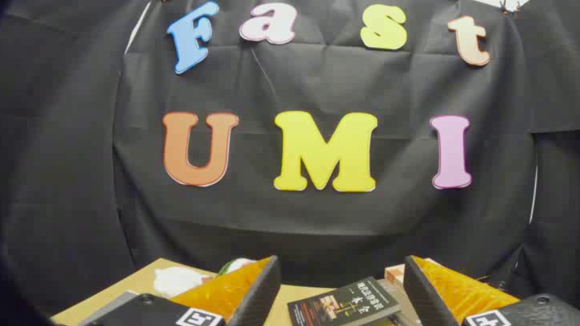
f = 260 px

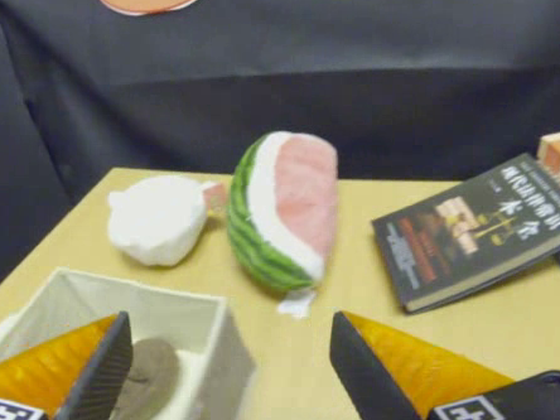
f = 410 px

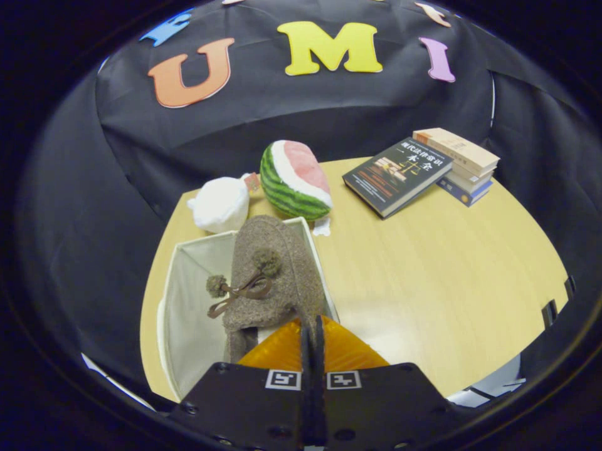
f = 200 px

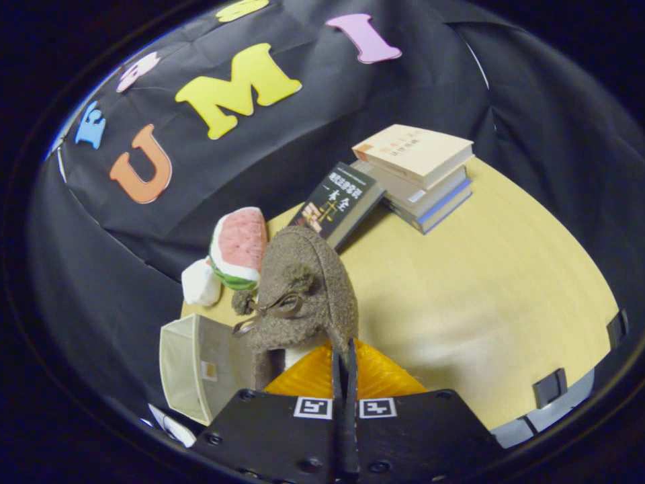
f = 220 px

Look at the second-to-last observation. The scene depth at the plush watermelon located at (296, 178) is 39.8 centimeters.
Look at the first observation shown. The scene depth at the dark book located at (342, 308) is 54.4 centimeters.
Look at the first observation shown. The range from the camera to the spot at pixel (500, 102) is 74.2 centimeters.
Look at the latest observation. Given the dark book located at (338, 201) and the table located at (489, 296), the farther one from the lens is the dark book.
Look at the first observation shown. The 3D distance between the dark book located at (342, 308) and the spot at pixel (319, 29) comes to 107.8 centimeters.
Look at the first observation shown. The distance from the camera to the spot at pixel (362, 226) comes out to 84.1 centimeters.
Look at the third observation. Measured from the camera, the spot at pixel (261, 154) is 68.4 centimeters away.
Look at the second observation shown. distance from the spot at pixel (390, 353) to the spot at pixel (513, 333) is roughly 40.7 centimeters
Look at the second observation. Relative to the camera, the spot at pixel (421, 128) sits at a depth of 74.2 centimeters.
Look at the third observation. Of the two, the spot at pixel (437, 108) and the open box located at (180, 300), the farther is the spot at pixel (437, 108).
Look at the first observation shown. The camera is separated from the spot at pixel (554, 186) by 58.0 centimeters.
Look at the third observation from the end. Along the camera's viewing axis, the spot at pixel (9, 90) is 80.3 centimeters out.
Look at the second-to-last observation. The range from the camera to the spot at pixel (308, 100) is 55.8 centimeters.
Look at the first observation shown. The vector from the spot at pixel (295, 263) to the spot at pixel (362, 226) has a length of 29.0 centimeters.
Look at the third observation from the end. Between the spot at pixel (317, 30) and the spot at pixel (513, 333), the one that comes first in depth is the spot at pixel (513, 333).
